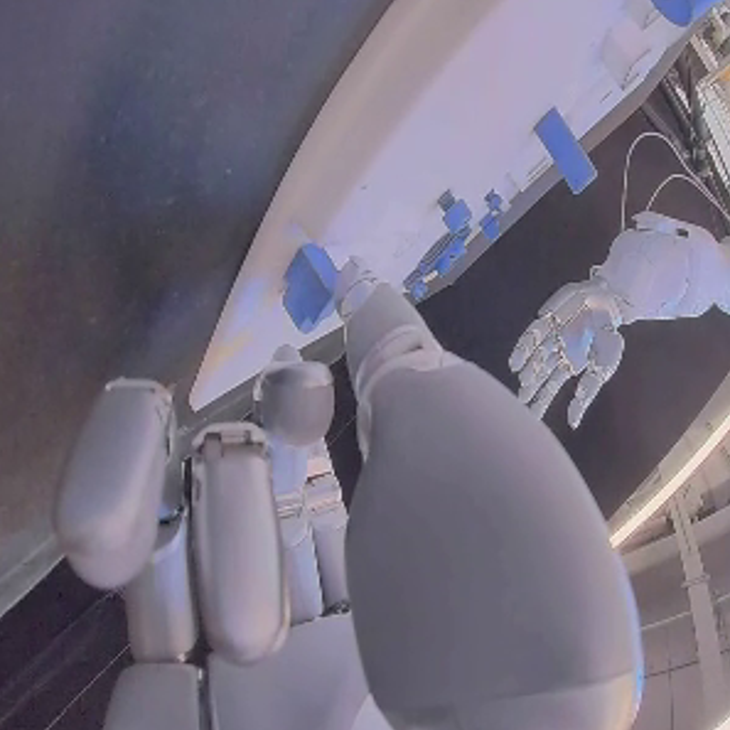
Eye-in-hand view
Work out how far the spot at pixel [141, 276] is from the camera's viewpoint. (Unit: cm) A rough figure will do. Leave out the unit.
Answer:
8
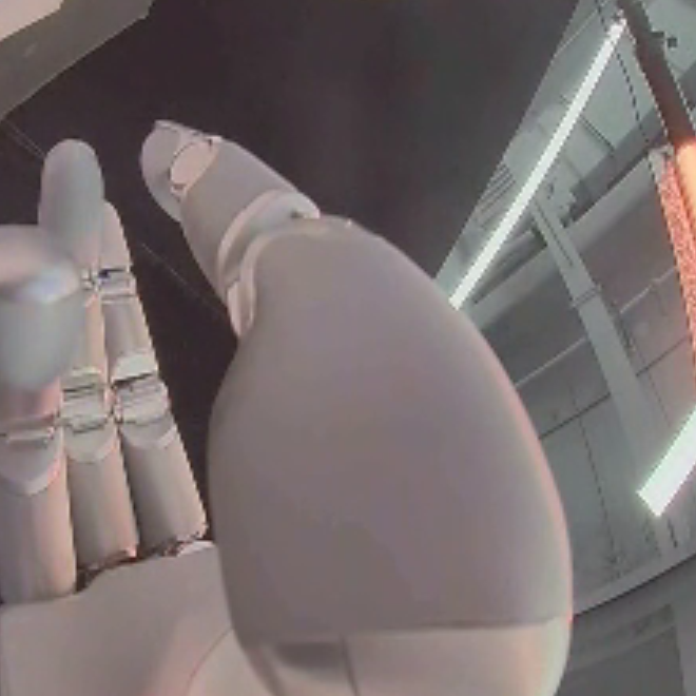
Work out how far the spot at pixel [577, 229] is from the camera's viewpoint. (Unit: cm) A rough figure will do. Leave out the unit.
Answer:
271
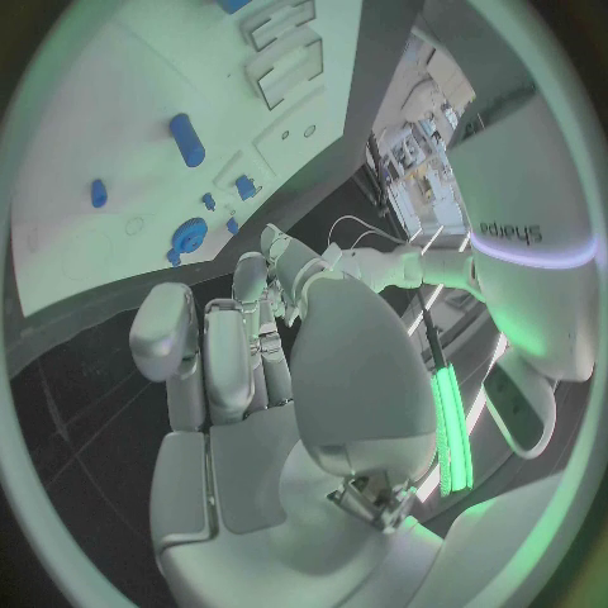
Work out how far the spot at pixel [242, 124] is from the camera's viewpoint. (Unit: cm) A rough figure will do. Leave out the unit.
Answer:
14
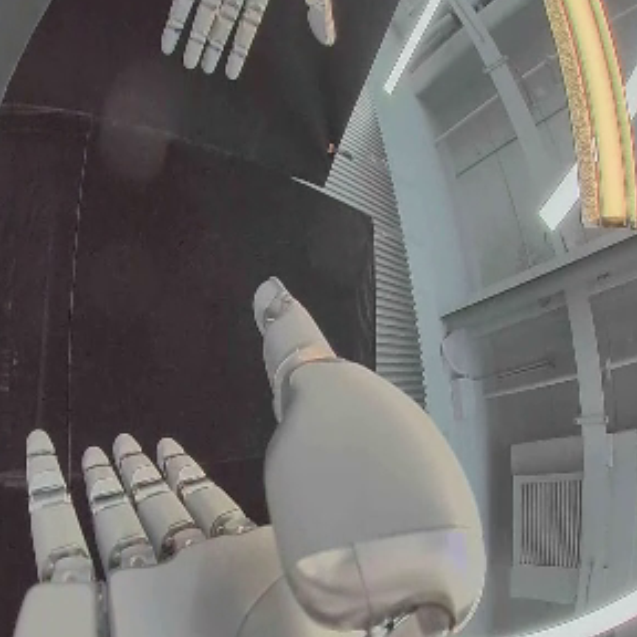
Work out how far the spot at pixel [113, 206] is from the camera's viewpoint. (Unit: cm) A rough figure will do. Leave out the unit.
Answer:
66
